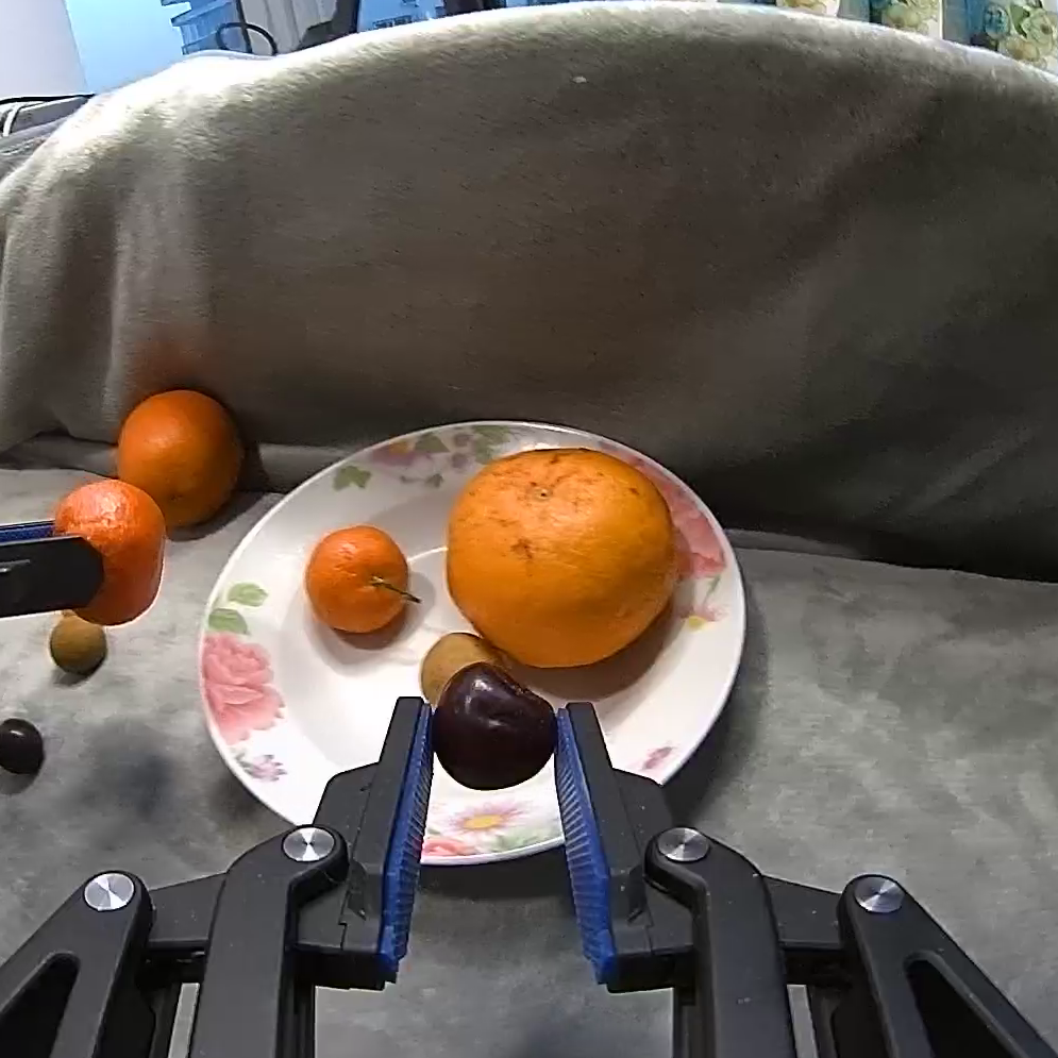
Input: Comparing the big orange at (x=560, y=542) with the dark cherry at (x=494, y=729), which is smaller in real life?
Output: the dark cherry
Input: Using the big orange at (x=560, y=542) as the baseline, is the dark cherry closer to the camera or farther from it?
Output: closer
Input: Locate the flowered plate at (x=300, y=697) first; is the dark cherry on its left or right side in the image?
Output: right
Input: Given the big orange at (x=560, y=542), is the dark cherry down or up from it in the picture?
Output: down
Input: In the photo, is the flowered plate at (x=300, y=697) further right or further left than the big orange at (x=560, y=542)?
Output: left
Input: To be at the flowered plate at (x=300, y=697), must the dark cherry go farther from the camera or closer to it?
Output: farther
